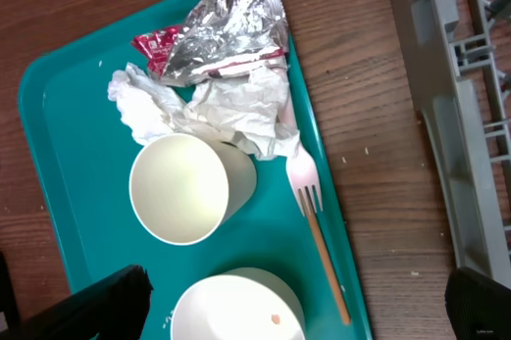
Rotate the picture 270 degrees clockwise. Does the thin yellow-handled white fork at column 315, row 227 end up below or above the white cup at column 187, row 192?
above
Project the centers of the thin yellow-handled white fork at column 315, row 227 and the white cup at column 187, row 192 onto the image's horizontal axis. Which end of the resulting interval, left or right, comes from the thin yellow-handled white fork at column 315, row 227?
right
